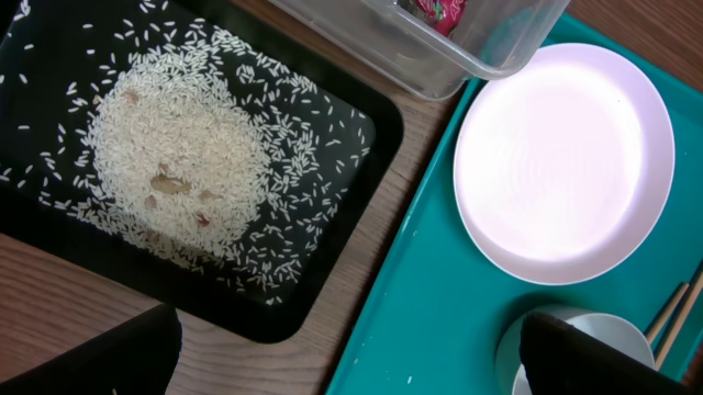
fingertip plane to the black tray at [35, 102] = 0.171 m.
the round white plate at [565, 153] left/right from fingers = Right by 0.175 m.
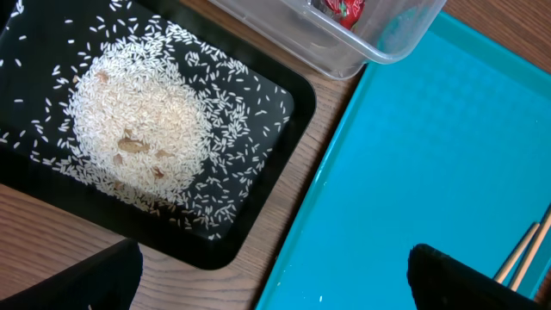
fingertip plane to the teal tray at [433, 177] = 0.190 m.
the small brown food scrap at [131, 145] left/right from fingers = Left by 0.131 m.
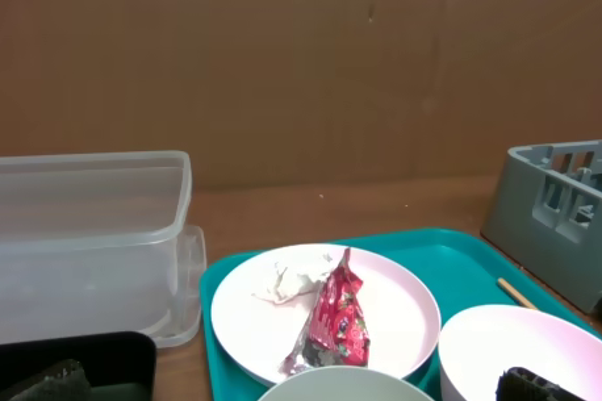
fingertip plane to the teal tray at [455, 263] = 0.321 m.
the teal tray at [455, 263] left/right from fingers = Right by 0.171 m.
